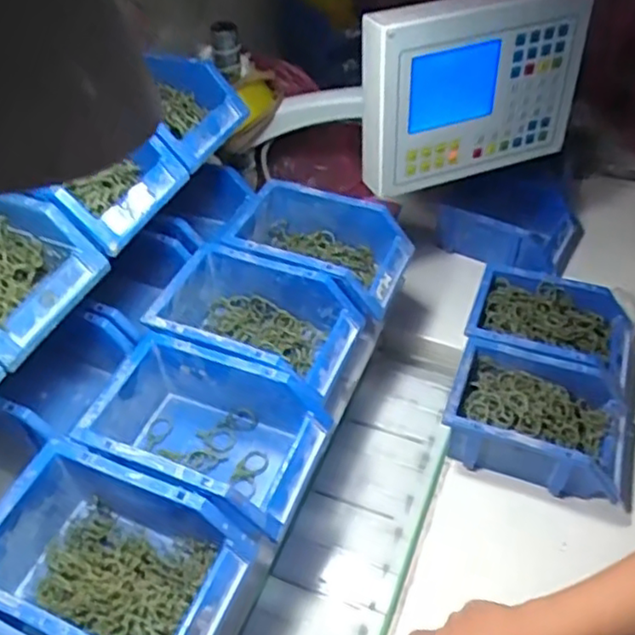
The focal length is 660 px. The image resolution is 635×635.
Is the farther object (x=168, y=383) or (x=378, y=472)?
(x=378, y=472)

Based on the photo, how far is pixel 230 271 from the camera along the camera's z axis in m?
0.68

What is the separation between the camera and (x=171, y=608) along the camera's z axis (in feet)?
1.59

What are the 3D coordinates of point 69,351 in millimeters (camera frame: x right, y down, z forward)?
(-253, 35, 670)

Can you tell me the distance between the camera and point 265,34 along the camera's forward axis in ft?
4.28

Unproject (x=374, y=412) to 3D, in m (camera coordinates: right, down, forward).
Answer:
(0.064, 0.107, 0.742)

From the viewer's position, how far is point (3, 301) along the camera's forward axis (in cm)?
50.4

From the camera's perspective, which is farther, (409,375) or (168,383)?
(409,375)

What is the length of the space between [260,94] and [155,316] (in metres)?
0.37

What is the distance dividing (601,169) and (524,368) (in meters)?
0.46

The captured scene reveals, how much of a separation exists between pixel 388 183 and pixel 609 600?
47.2 centimetres

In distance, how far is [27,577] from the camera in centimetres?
51.5

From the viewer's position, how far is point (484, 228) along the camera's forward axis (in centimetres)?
87.2

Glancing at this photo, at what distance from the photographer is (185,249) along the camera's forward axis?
0.70 m

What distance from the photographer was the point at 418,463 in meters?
0.69

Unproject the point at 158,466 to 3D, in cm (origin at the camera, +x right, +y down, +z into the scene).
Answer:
(-12.2, 11.4, 50.3)

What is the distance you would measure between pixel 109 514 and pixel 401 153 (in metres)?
0.47

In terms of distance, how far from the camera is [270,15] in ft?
4.13

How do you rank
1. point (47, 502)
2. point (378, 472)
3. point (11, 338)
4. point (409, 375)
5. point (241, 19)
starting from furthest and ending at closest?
point (241, 19) > point (409, 375) > point (378, 472) > point (47, 502) > point (11, 338)

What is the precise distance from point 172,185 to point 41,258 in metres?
0.13

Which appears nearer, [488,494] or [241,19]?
[488,494]

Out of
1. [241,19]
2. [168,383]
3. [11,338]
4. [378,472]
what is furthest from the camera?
[241,19]

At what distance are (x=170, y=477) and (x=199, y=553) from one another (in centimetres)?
7.6
